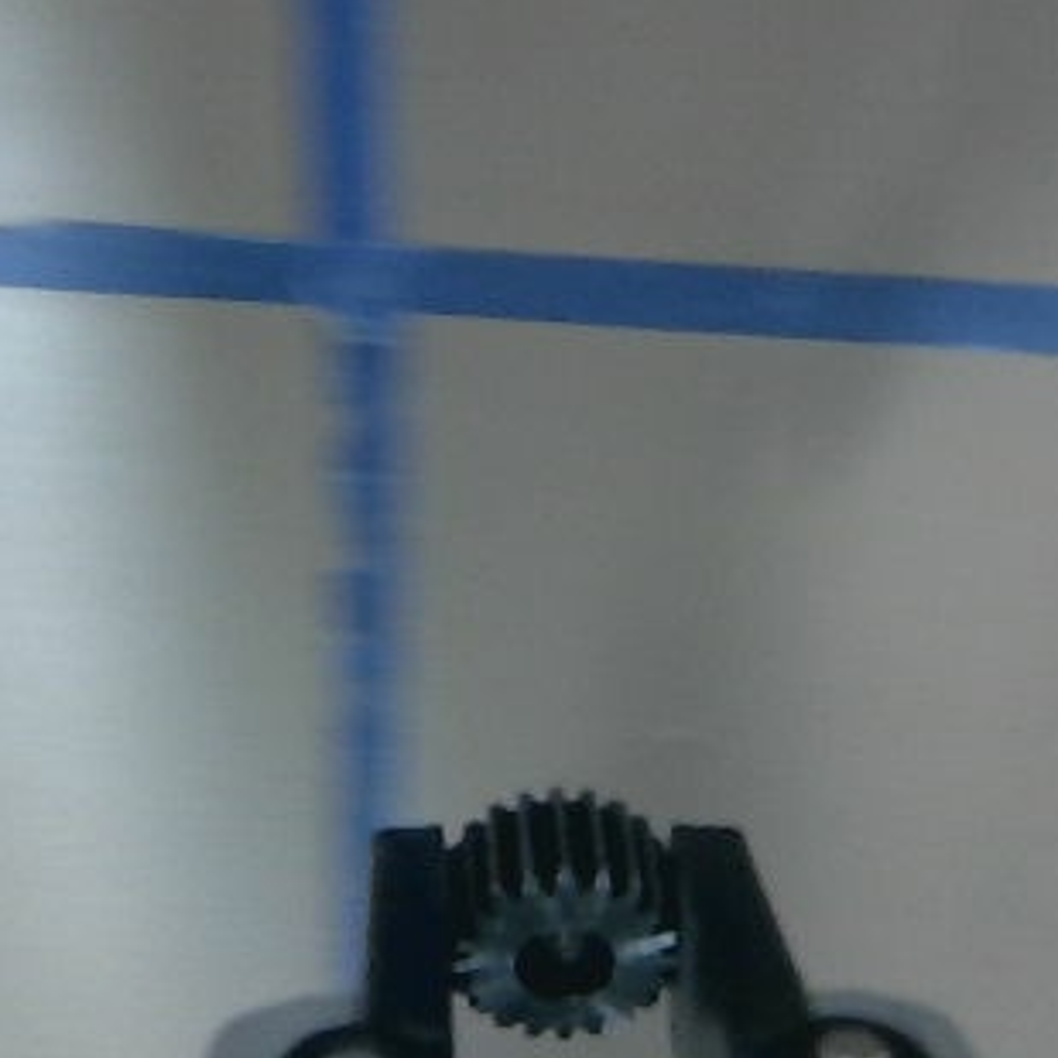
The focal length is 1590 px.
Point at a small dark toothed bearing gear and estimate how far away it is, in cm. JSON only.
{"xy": [566, 915], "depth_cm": 13.9}
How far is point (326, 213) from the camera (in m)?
0.215
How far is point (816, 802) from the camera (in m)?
0.264
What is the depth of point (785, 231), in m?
0.215
